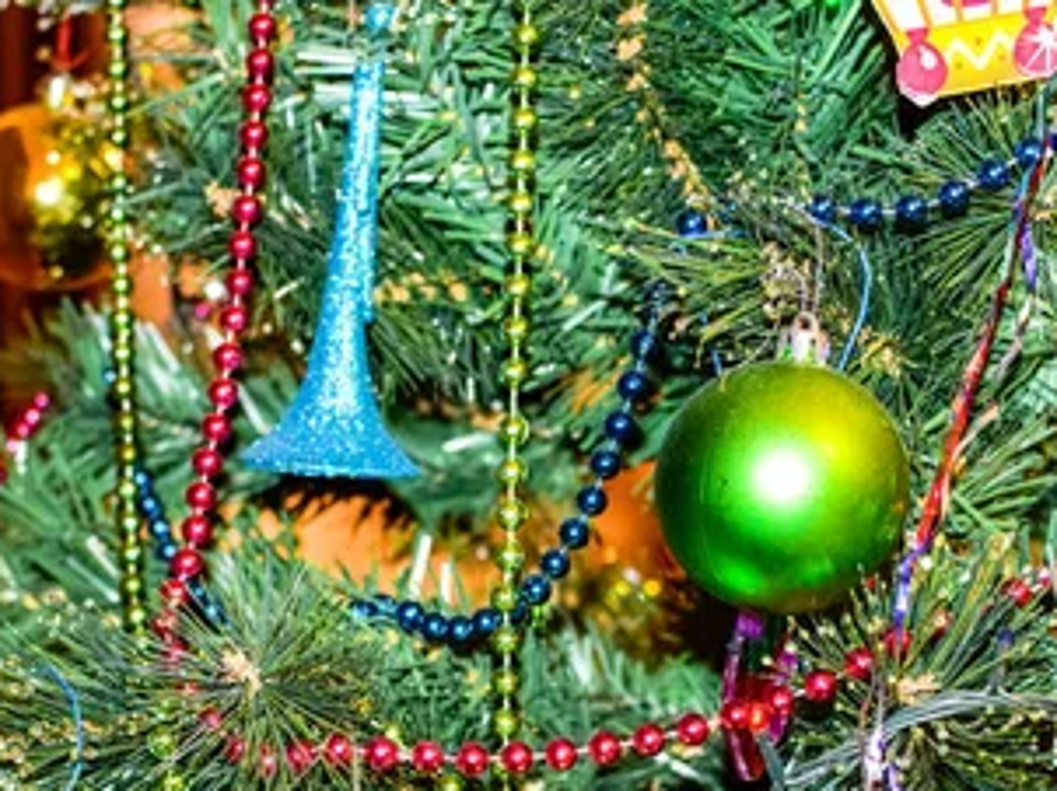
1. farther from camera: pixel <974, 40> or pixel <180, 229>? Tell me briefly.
Looks like pixel <180, 229>.
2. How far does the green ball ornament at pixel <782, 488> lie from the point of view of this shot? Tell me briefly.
It's about 76.2 cm away.
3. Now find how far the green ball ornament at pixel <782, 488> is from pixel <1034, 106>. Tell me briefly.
About 13.8 cm.
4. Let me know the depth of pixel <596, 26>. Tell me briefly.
I'd estimate 87.1 cm.
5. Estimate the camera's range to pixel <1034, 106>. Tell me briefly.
It's roughly 82.7 cm from the lens.
